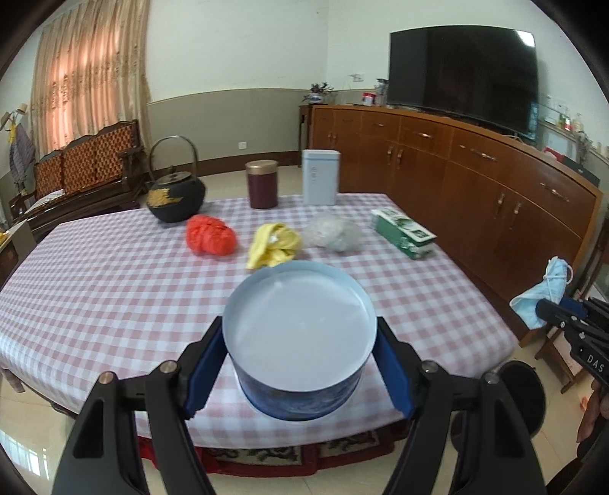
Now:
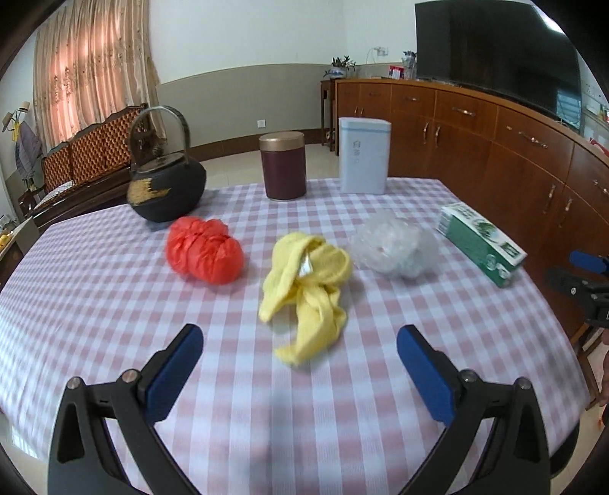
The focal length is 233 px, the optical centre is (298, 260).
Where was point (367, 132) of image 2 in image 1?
[322, 160]
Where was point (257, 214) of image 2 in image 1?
[243, 218]
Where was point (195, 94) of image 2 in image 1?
[183, 114]
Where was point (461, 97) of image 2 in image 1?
[422, 122]
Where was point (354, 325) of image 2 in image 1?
hidden
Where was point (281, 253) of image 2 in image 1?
[260, 232]
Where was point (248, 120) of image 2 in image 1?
[231, 143]
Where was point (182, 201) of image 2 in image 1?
[189, 207]
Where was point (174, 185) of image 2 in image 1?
[185, 195]
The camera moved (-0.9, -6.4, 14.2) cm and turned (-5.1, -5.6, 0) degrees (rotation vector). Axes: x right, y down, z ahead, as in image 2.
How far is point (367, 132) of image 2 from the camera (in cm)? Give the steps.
Match in image 1: (322, 160)
Lens distortion: too large to triangulate
Estimated depth ≈ 30.6 cm
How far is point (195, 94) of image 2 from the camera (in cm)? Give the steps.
Match in image 1: (183, 114)
Lens distortion: too large to triangulate
Estimated depth ≈ 170.9 cm
